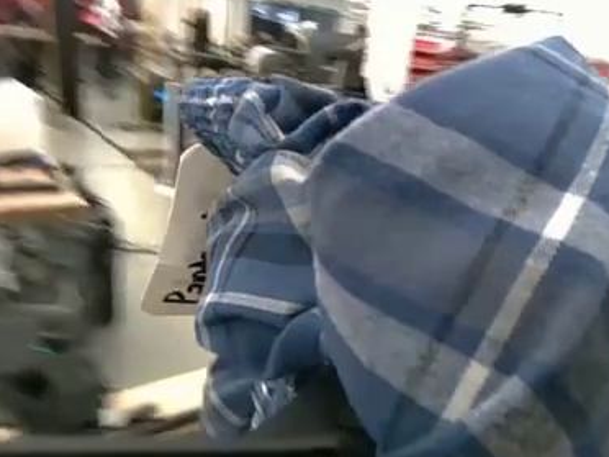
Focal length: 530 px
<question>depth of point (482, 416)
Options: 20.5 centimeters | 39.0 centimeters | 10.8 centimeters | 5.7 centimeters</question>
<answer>5.7 centimeters</answer>
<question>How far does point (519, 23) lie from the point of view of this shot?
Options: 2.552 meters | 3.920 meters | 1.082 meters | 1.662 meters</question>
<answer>3.920 meters</answer>
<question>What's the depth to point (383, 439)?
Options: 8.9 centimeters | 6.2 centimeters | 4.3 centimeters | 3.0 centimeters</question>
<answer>6.2 centimeters</answer>
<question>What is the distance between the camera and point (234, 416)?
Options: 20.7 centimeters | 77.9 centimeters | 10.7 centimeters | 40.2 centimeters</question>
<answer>10.7 centimeters</answer>
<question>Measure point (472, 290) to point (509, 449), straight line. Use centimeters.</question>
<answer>1.9 centimeters</answer>
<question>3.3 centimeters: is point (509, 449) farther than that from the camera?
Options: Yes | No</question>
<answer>Yes</answer>
